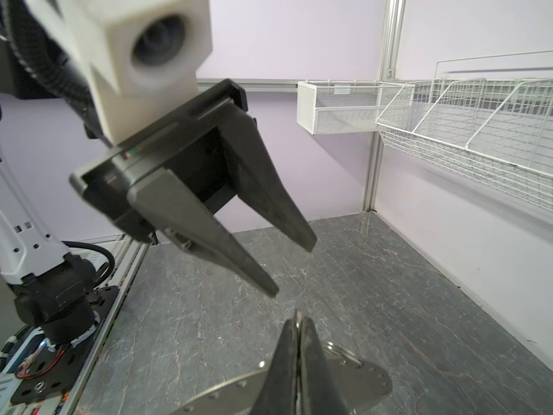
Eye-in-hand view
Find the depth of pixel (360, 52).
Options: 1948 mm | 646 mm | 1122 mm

646 mm

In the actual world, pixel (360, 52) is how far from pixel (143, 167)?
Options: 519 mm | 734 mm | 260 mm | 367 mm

734 mm

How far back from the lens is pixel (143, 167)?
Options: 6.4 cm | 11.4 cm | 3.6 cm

11.4 cm

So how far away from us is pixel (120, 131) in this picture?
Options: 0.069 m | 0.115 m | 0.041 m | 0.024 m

0.115 m

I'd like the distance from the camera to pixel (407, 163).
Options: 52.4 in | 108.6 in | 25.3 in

25.3 in

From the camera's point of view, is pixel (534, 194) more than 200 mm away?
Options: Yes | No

Yes

